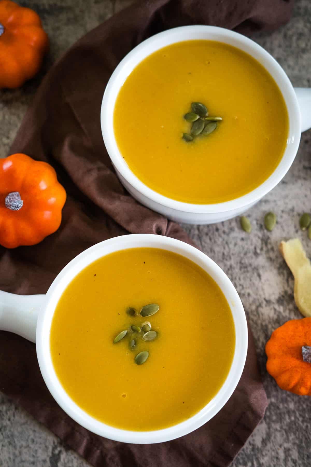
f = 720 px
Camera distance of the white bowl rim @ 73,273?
The camera sees the white bowl rim @ 73,273 at a depth of 43.8 cm.
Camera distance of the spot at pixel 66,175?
The camera sees the spot at pixel 66,175 at a depth of 51.3 cm.
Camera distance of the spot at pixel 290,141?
The camera sees the spot at pixel 290,141 at a depth of 47.0 cm.
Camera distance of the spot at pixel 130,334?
The camera sees the spot at pixel 130,334 at a depth of 43.2 cm.
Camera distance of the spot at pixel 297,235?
The camera sees the spot at pixel 297,235 at a depth of 52.2 cm.
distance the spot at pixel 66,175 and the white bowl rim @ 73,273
The straight-line distance between the spot at pixel 66,175 and the white bowl rim @ 73,273 is 10.1 cm.
